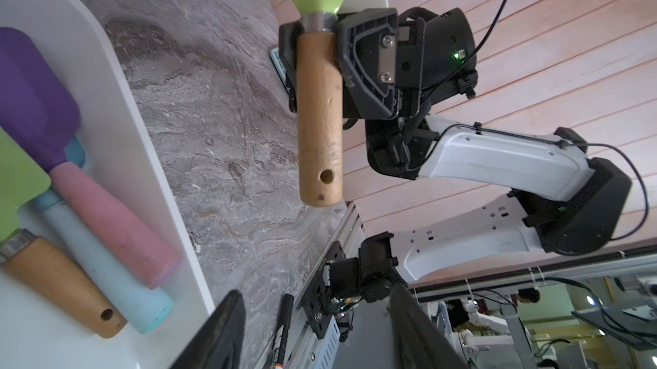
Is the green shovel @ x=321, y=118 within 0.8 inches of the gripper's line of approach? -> No.
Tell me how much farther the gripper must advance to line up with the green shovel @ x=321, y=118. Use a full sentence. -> Along the tool axis, the green shovel @ x=321, y=118 sits beyond the tool tip by 2.2 inches.
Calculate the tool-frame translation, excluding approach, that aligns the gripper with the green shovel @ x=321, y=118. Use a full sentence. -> Aligning the claw with the green shovel @ x=321, y=118 in gripper coordinates takes 0.1 inches to the right and 1.7 inches up.
